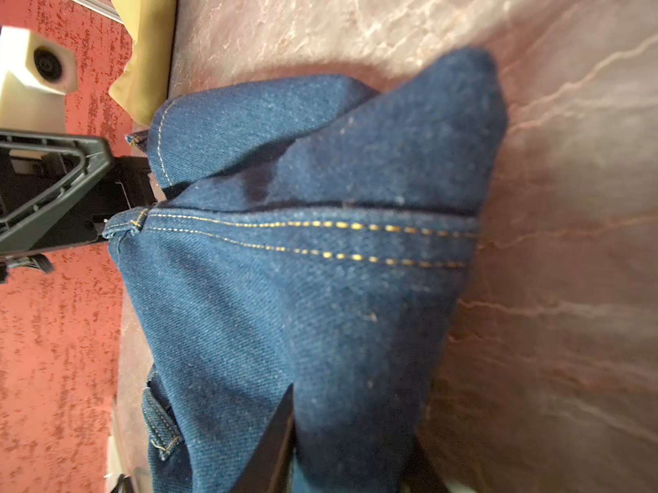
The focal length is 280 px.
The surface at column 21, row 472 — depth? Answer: ~51.9 cm
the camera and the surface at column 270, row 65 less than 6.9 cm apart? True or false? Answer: False
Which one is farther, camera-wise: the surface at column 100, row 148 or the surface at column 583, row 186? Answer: The surface at column 100, row 148
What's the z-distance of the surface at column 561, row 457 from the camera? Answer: ~6.9 cm
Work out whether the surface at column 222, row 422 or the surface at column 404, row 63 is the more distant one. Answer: The surface at column 222, row 422
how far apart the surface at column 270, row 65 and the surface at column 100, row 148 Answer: ~10.6 cm
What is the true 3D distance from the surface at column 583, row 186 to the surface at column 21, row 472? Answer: ~86.5 cm
